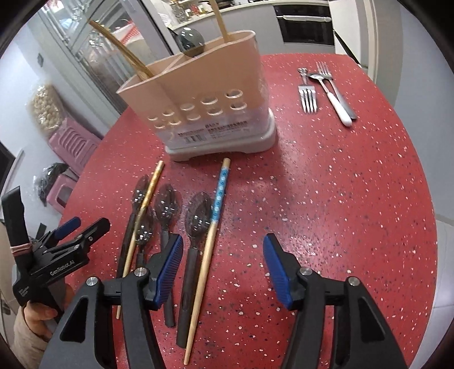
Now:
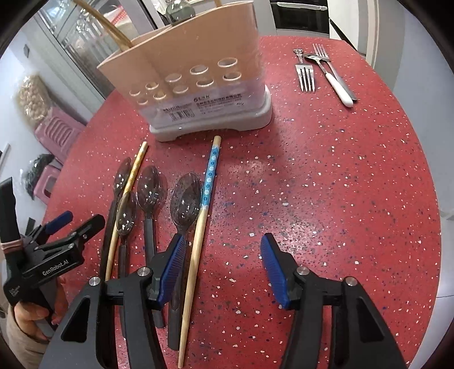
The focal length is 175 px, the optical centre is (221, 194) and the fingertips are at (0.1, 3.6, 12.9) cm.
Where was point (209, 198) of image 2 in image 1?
[219, 214]
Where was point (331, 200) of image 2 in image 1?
[326, 216]
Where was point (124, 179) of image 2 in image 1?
[142, 194]
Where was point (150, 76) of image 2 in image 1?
[166, 104]
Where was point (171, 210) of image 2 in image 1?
[185, 224]
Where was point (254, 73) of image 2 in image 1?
[258, 102]
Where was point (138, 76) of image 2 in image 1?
[155, 103]
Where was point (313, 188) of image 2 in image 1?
[310, 205]
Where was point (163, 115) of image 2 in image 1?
[178, 138]
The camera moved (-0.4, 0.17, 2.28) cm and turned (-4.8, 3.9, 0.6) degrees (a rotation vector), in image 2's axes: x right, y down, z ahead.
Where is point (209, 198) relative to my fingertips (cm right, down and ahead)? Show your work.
Same point in image 1: (219, 214)
Lens distortion: small
Corrected for the turn = (219, 214) rotated by (4.8, -3.9, -0.6) degrees = (207, 199)
Disparity in x = 207 - 209 = -2 px, too small to triangulate
Depth ≈ 15.5 cm
Right of the camera = (x - centre x) · depth / focal length = (209 - 221) · 15.5 / 175 = -1.1 cm
Down from the camera = (y - centre y) · depth / focal length = (198 - 194) · 15.5 / 175 = 0.4 cm
From the fingertips = (right, down, depth) - fingertips = (-1.1, 0.4, 15.5) - (0.1, 3.6, 12.9) = (-1.2, -3.2, 2.6) cm
Between the fingers? no
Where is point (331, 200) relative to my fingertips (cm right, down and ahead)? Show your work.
Same point in image 1: (326, 216)
Lens distortion: significant, but it mostly cancels in the depth
Corrected for the turn = (326, 216) rotated by (4.8, -3.9, -0.6) degrees = (310, 200)
Disparity in x = 310 - 331 = -21 px
Pixels from centre = 310 - 221 = 89 px
Depth = (focal length · move right - pixels from centre · move ahead) / disparity = (175 · (-0.4) - 89 · 2.28) / (-21) = (-70 - 202.92) / (-21) = -272.92 / (-21) = 13.0 cm
Right of the camera ≈ 9.5 cm
Down from the camera ≈ 0.6 cm
From the fingertips = (right, down, depth) - fingertips = (9.5, 0.6, 13.0) - (0.1, 3.6, 12.9) = (9.4, -3.0, 0.1) cm
Between the fingers? no
